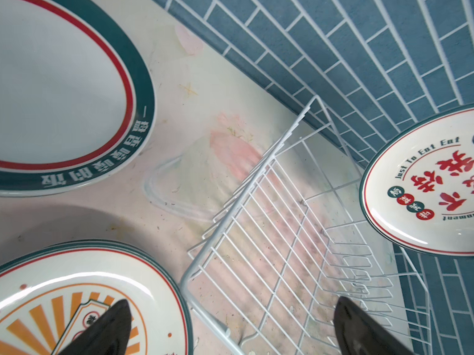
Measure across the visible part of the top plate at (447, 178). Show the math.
Actual size ≈ 16.7 cm
Edges: (447, 111), (447, 254)
Apparent size = 254 - 111 = 143 px
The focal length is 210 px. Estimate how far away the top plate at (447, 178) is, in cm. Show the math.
Depth = focal length · actual size / apparent size = 210 · 16.7 / 143 = 24.5 cm
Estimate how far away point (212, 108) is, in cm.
34.5
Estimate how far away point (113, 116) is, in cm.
21.5
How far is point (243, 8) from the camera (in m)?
0.355
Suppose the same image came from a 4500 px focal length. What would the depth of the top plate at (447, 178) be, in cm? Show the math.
Depth = focal length · actual size / apparent size = 4500 · 16.7 / 143 = 525.5 cm
